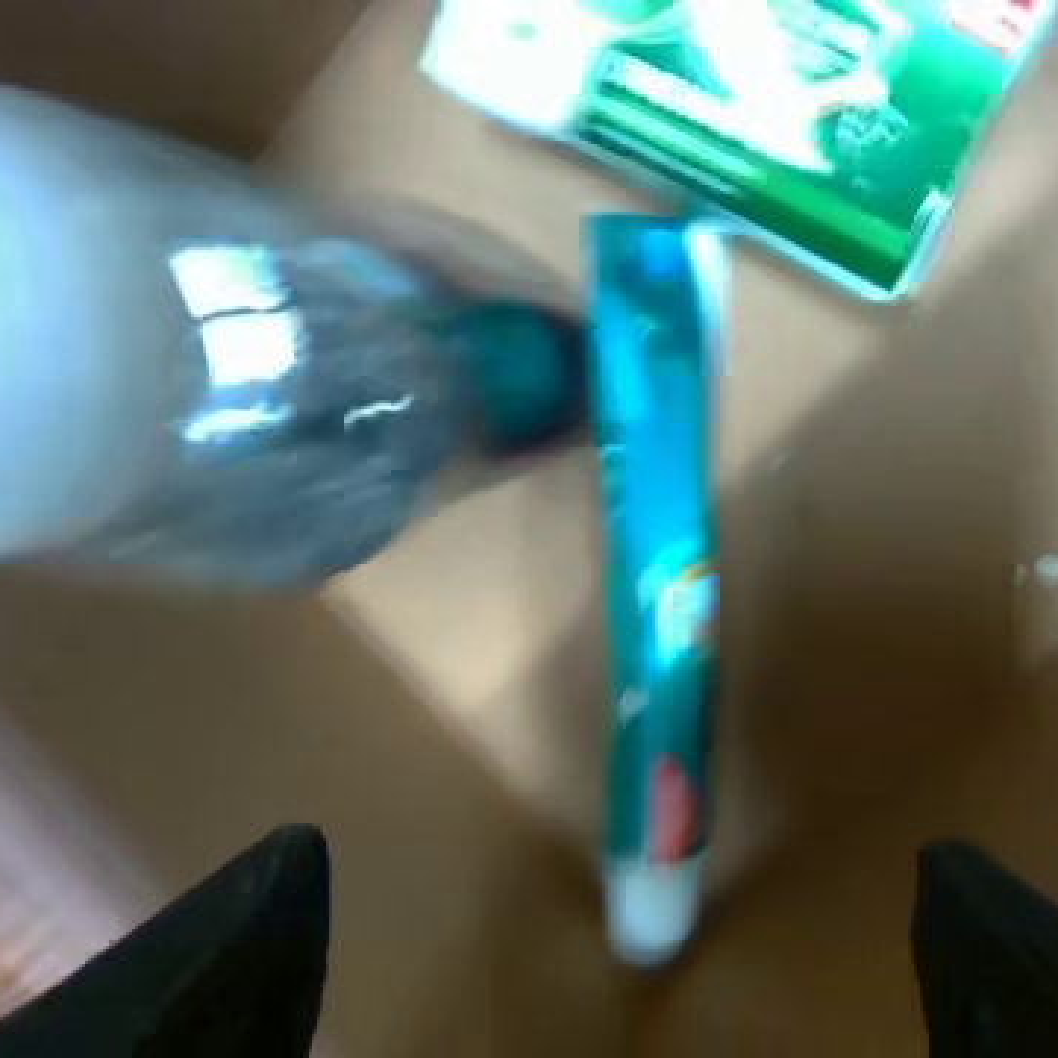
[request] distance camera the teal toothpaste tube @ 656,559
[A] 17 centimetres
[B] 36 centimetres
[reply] A
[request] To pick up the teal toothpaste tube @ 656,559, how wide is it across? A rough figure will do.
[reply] 2 centimetres
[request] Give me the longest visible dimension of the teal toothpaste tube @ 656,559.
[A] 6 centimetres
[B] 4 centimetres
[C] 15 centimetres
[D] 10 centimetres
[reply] C
